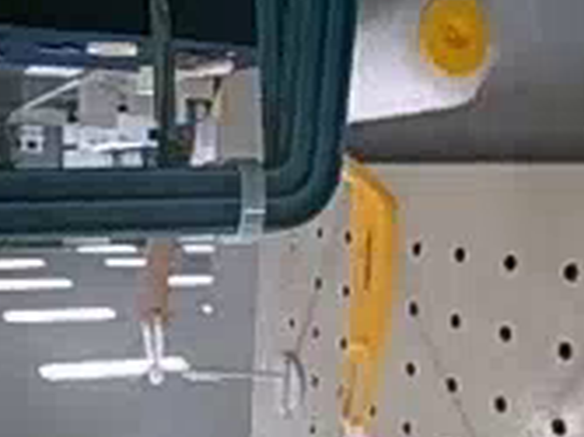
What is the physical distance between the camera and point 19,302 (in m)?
4.19

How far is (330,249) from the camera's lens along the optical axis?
1.428ft

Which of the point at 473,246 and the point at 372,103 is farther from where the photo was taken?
the point at 473,246

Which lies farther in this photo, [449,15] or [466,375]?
[466,375]

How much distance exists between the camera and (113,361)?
414.4 cm

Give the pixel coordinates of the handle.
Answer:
(78, 215)

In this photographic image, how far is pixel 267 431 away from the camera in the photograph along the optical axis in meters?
0.51

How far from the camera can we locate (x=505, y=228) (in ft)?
1.06

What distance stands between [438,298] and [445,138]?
0.290 ft

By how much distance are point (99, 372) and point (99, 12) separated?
110.09 inches

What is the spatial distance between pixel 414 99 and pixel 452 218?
112 millimetres

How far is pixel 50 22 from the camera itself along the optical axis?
161.4 cm

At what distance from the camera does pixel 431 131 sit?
16.13 inches

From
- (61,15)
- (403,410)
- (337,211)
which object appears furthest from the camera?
(61,15)

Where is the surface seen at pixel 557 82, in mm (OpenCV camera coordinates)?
(107, -56, 338)

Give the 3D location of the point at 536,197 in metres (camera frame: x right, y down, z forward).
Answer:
(0.091, -0.008, 0.310)

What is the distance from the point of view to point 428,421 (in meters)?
0.36

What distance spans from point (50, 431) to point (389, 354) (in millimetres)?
3712
